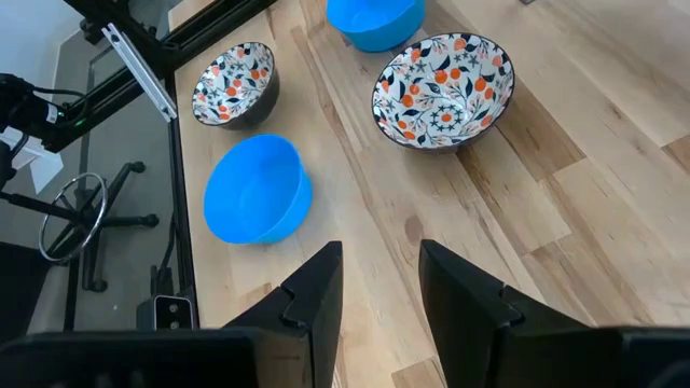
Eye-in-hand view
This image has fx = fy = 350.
The floral mini bowl at (446,81) width?

12.0 cm.

For this photo, is the plain blue mini bowl at (257,197) or the floral mini bowl at (446,81) closer to the camera?

The floral mini bowl.

How far is the plain blue mini bowl at (257,197) located from the floral mini bowl at (446,81)?

24.2 cm.

